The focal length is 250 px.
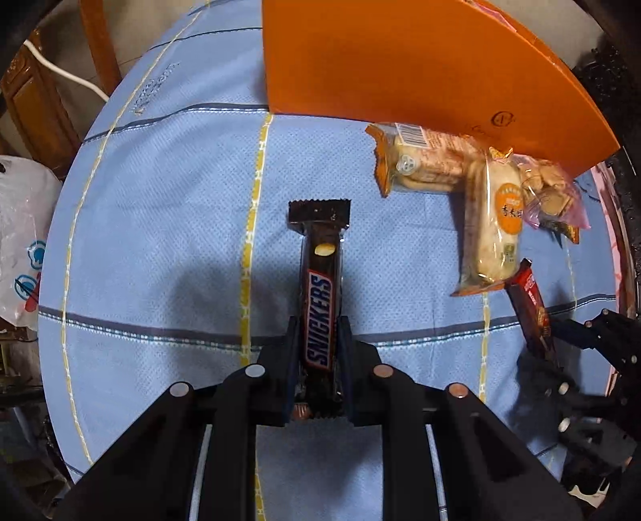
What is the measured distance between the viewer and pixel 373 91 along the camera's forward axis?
4.85 inches

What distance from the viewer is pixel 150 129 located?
0.459ft

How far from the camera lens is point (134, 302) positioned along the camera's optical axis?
116mm

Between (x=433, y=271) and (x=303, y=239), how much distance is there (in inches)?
3.20

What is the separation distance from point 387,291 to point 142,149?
0.200 metres

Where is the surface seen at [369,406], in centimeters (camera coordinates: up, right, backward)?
(-4.3, 1.5, -6.4)

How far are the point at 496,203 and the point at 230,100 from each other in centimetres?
19.7

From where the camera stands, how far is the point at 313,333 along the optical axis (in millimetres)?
105

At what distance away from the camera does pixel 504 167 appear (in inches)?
4.39

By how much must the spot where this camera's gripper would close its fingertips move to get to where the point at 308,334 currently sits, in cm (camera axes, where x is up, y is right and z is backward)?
(0.4, -0.4, 2.5)

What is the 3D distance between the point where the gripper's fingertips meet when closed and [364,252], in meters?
0.049

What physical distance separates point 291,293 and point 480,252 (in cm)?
10.9

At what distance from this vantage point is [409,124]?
136 millimetres

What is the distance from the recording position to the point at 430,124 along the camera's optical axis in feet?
0.475

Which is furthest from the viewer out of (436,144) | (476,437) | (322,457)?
(436,144)

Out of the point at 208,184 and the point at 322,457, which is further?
the point at 208,184

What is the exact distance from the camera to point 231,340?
12.0 centimetres

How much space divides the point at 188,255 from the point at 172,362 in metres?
0.062

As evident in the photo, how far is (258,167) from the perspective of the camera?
0.140 meters

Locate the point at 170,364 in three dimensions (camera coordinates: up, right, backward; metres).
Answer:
(-0.057, -0.084, -0.113)

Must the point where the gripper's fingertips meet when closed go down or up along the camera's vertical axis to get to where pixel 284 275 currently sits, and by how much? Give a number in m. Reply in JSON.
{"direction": "up", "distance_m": 0.029}

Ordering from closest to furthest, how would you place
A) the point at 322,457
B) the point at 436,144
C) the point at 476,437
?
the point at 476,437 < the point at 322,457 < the point at 436,144

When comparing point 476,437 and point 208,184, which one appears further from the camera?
point 208,184

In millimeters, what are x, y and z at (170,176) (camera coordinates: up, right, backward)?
(58, -98, -134)

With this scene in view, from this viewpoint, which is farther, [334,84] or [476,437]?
[334,84]

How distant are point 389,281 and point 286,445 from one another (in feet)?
0.365

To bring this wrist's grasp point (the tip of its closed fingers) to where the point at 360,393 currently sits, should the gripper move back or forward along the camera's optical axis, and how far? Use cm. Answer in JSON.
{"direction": "back", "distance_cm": 6.1}
